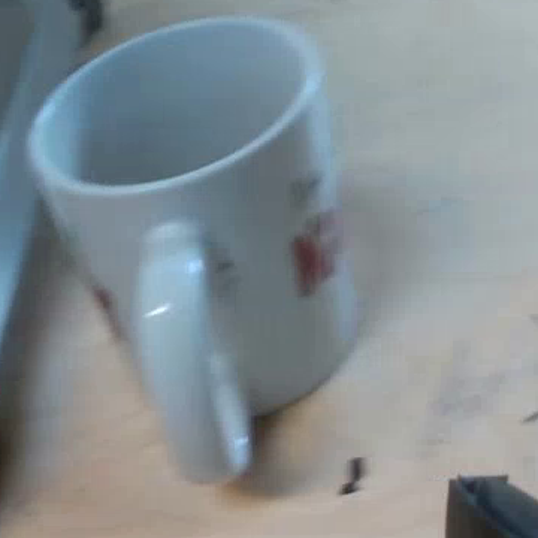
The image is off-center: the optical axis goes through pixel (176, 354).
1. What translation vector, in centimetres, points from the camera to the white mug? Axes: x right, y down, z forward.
[0.2, -6.6, 30.0]
